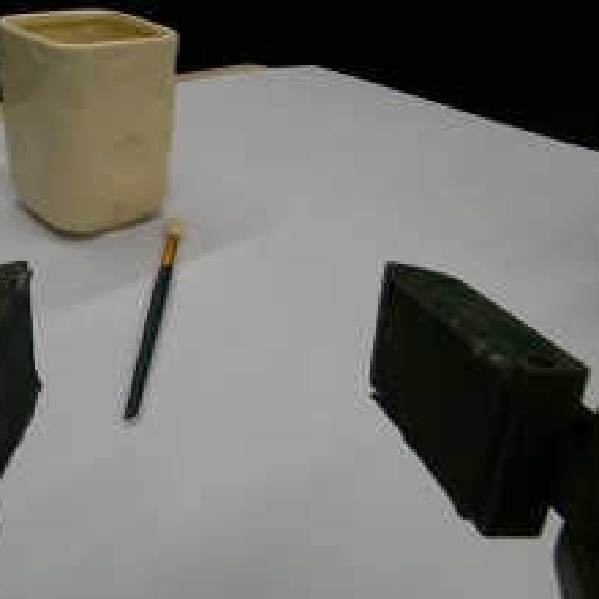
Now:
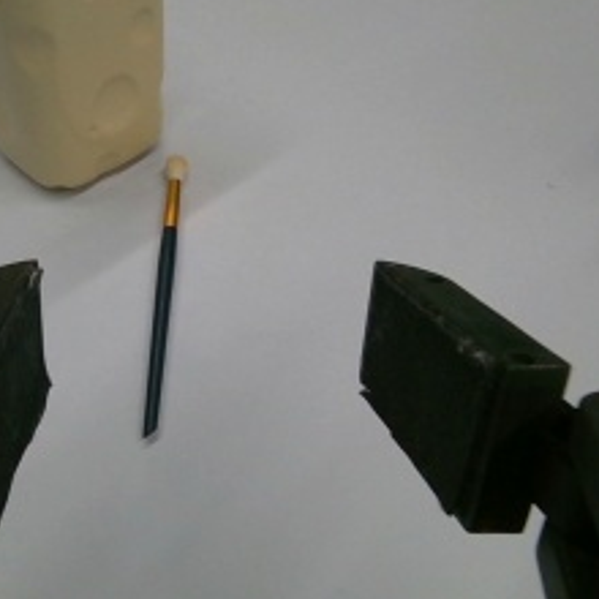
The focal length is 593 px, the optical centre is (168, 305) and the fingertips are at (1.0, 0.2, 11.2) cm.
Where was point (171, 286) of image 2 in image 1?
[163, 310]
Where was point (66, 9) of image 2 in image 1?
[96, 70]
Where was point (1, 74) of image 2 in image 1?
[35, 125]
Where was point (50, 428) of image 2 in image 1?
[38, 430]
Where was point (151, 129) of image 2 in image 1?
[156, 193]
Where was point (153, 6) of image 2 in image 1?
[167, 86]
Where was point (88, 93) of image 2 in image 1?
[106, 146]
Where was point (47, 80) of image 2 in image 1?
[74, 126]
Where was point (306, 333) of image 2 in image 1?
[290, 355]
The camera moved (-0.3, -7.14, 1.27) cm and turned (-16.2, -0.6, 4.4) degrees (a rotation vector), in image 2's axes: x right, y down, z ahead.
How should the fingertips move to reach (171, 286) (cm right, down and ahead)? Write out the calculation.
Match in image 1: (163, 310)
Lens distortion: small
With the camera's turn undone = (163, 310) rotated by (16.2, 0.6, -4.4) degrees = (163, 138)
Shift in y = 138 - 286 = -148 px
Pixels from centre = 138 - 305 = -167 px
Depth = (focal length × move down - pixels from centre × move ahead) / shift = (593 × (-7.14) - (-167) × 1.27) / (-148) = (-4234.02 - (-212.09)) / (-148) = -4021.93 / (-148) = 27.2 cm
Right of the camera = (x - centre x) × depth / focal length = (171 - 168) × 27.2 / 593 = 0.1 cm
Down from the camera = (y - centre y) × depth / focal length = (286 - 305) × 27.2 / 593 = -0.9 cm
Offset = (right, down, depth) - fingertips = (0.1, -0.9, 27.2) - (1.0, 0.2, 11.2) = (-0.9, -1.1, 16.0) cm
Would closing now pinch that exact spot? no
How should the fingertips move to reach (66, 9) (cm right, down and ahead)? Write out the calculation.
Match in image 1: (96, 70)
Lens distortion: small
With the camera's turn undone = (96, 70) rotated by (16.2, 0.6, -4.4) degrees = (62, -147)
Shift in y = -147 - 9 = -156 px
Pixels from centre = -147 - 305 = -452 px
Depth = (focal length × move down - pixels from centre × move ahead) / shift = (593 × (-7.14) - (-452) × 1.27) / (-156) = (-4234.02 - (-574.04)) / (-156) = -3659.98 / (-156) = 23.5 cm
Right of the camera = (x - centre x) × depth / focal length = (66 - 168) × 23.5 / 593 = -4.0 cm
Down from the camera = (y - centre y) × depth / focal length = (9 - 305) × 23.5 / 593 = -11.7 cm
Offset = (right, down, depth) - fingertips = (-4.0, -11.7, 23.5) - (1.0, 0.2, 11.2) = (-5.0, -11.9, 12.3) cm
Would closing now pinch that exact spot? no
